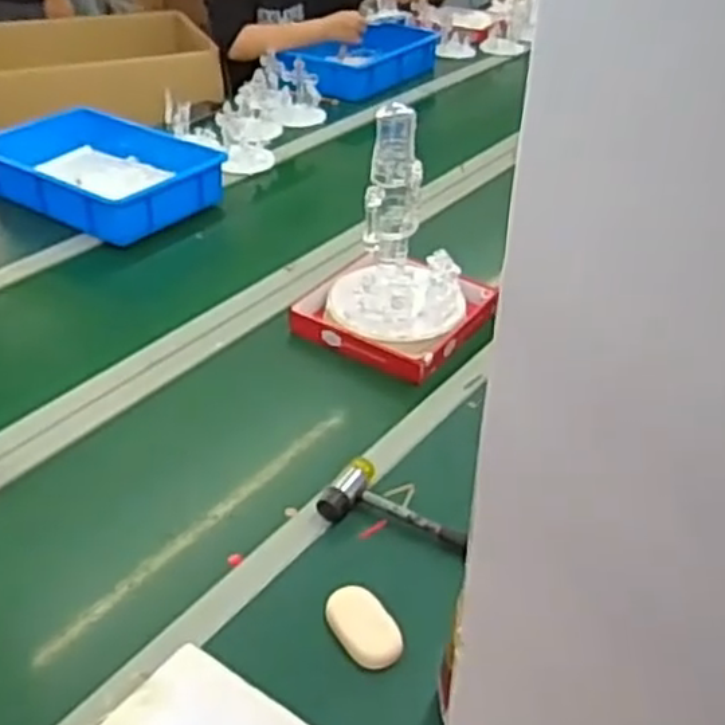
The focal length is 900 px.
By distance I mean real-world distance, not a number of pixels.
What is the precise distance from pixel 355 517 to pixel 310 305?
1.402ft

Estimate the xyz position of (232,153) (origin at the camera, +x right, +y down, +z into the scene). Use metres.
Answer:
(-0.259, -0.417, 1.799)

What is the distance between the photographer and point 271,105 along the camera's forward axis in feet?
6.558

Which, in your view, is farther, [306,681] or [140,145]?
[140,145]

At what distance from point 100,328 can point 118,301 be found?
61 millimetres

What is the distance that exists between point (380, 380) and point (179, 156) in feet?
2.462

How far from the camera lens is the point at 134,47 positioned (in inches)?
97.29

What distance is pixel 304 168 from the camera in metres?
2.107

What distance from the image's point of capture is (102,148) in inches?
70.20

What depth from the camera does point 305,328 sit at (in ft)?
4.354

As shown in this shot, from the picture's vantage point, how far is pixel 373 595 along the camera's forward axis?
3.070 ft

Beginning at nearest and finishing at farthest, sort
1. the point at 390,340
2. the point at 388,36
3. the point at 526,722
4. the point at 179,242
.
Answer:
the point at 526,722 → the point at 390,340 → the point at 179,242 → the point at 388,36

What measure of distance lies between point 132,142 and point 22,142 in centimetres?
20.0

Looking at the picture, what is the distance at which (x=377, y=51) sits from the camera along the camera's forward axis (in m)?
2.217

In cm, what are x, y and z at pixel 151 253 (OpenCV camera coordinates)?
(-36.0, -18.8, 156.0)

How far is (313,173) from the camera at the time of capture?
2099 mm

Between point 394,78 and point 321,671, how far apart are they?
1671 millimetres

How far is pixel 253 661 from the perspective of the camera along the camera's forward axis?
89.9cm

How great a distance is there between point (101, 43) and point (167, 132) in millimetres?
825

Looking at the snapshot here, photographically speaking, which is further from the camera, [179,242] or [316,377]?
[179,242]

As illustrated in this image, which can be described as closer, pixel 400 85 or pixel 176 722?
pixel 176 722

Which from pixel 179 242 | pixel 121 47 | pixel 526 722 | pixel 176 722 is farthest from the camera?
pixel 121 47

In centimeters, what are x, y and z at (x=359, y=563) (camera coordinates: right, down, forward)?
(-0.3, 21.4, 98.9)
